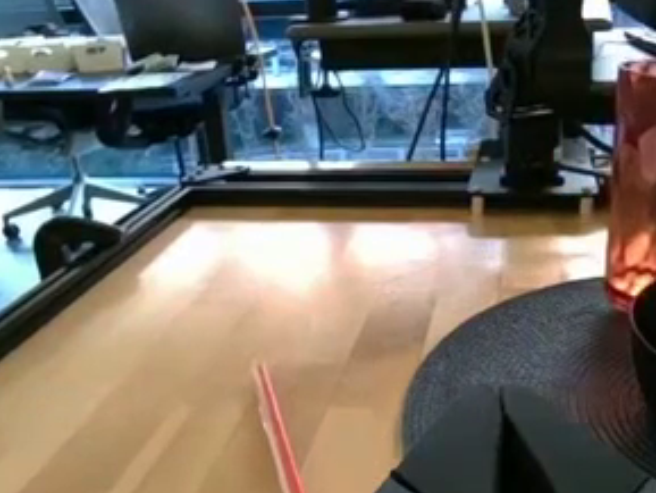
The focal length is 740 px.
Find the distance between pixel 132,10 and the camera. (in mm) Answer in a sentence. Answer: Pixel 132,10 appears at a camera distance of 2386 millimeters.
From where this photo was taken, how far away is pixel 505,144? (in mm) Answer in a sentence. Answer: The picture puts pixel 505,144 at a depth of 737 millimeters.
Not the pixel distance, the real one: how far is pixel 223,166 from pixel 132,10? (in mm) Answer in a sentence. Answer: distance from pixel 223,166 to pixel 132,10 is roughly 1685 millimeters
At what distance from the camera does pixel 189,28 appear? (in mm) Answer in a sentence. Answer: From the viewpoint of this photo, pixel 189,28 is 2364 millimeters away.
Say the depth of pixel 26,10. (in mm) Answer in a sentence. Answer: The estimated depth of pixel 26,10 from the camera is 3424 millimeters.
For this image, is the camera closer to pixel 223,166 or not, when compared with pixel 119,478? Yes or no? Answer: No.
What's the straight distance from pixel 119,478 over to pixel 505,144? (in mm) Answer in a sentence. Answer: The distance of pixel 119,478 from pixel 505,144 is about 500 millimeters.
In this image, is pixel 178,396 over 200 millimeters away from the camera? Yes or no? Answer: Yes.
